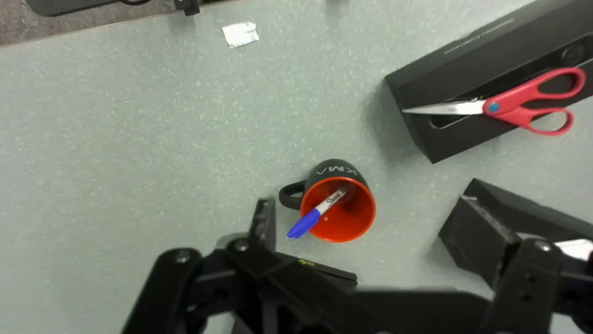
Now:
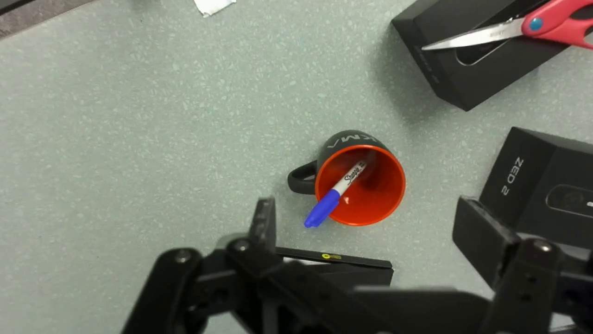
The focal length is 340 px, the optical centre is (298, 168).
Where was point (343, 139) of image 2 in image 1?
[330, 168]
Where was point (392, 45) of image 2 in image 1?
[383, 96]
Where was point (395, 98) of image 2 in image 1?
[380, 139]
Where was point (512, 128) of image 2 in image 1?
[473, 179]
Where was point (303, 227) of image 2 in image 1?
[286, 236]
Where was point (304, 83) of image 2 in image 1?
[305, 114]
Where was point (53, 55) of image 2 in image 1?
[95, 56]
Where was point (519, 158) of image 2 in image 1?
hidden
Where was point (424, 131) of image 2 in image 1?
[400, 170]
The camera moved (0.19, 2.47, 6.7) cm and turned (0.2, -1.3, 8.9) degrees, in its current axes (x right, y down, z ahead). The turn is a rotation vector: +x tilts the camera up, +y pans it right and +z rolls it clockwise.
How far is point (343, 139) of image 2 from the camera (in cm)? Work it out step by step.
In image 1: (330, 168)
Lens distortion: small
Without the rotation = (330, 168) rotated by (-0.2, 1.3, -8.9) degrees = (337, 164)
Shift in y = 164 − 139 = 25 px
Pixels from centre = 164 − 168 = -4 px
Depth = (focal length × move down − pixels from centre × move ahead) / shift = (340 × 2.47 − (-4) × 6.7) / 25 = (839.8 − (-26.8)) / 25 = 866.6 / 25 = 34.7 cm
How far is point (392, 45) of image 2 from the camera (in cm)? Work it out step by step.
In image 1: (383, 96)
Lens distortion: small
Without the rotation = (383, 96) rotated by (-0.2, 1.3, -8.9) degrees = (379, 84)
Shift in y = 84 − 45 = 39 px
Pixels from centre = 84 − 168 = -84 px
Depth = (focal length × move down − pixels from centre × move ahead) / shift = (340 × 2.47 − (-84) × 6.7) / 39 = (839.8 − (-562.8)) / 39 = 1402.6 / 39 = 36.0 cm
